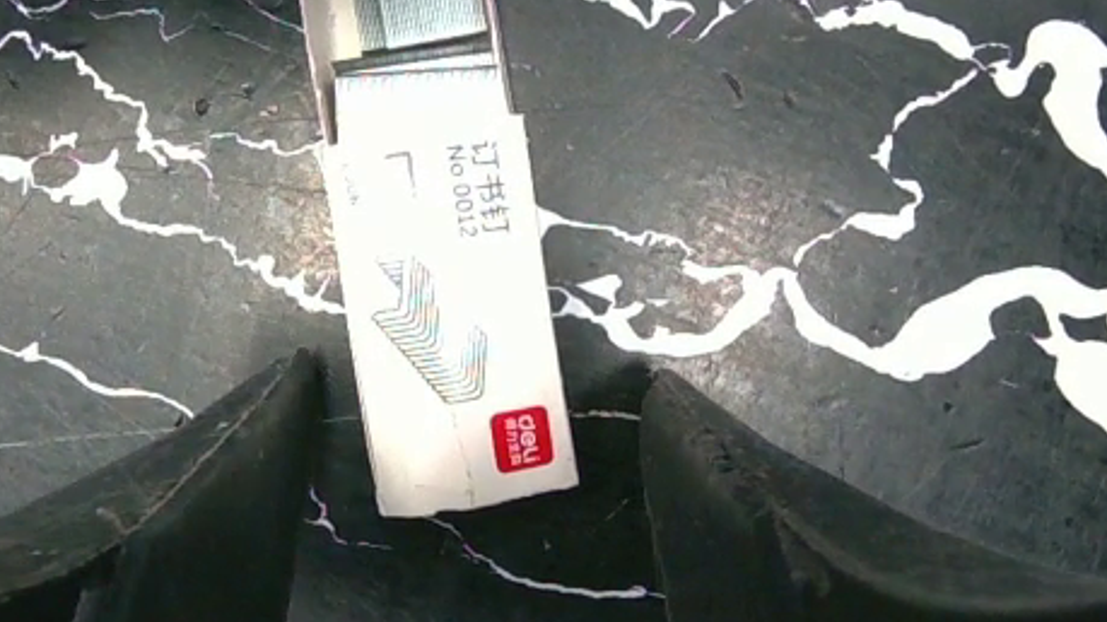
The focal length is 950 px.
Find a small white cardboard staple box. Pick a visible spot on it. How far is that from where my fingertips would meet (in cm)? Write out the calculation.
Where the fingertips would meet: pixel (472, 391), depth: about 14.9 cm
Small white cardboard staple box: pixel (430, 179), depth: about 12.5 cm
Forward = object depth - fingertip depth = 12.5 - 14.9 = -2.4 cm
Right of the fingertips: about -0.5 cm
Down from the fingertips: about -3.1 cm
Total distance = sqrt(forward^2 + right^2 + down^2) = sqrt((-2.4)^2 + (-0.5)^2 + (-3.1)^2) = 4.0 cm
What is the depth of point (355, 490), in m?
0.15
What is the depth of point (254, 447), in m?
0.11
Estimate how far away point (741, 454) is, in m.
0.10
